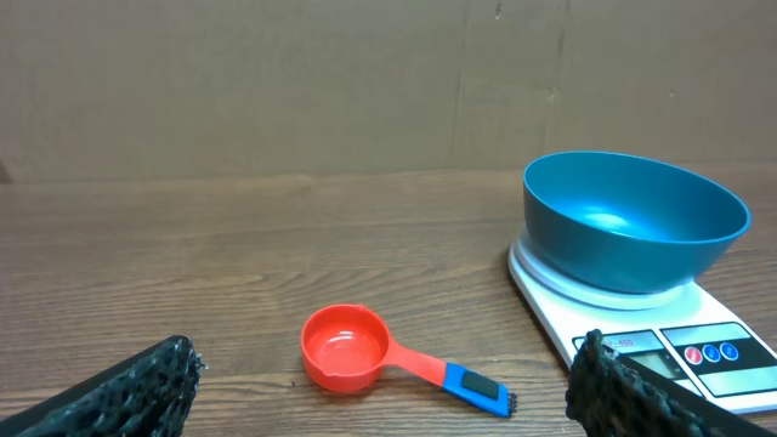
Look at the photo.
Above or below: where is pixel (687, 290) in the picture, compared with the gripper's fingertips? above
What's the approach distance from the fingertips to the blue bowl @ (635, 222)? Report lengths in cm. 27.8
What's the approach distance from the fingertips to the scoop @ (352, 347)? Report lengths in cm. 15.3
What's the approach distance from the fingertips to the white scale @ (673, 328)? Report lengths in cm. 16.4
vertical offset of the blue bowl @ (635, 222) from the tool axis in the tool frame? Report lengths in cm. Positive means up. -10.2
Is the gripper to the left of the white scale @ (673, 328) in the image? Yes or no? yes
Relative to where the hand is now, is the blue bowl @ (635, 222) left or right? right
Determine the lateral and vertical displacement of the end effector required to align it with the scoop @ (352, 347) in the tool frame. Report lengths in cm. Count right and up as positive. (-2.7, -14.5)
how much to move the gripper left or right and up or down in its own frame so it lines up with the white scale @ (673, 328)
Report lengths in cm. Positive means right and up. (21.9, -13.6)
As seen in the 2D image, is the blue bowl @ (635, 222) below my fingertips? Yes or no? no
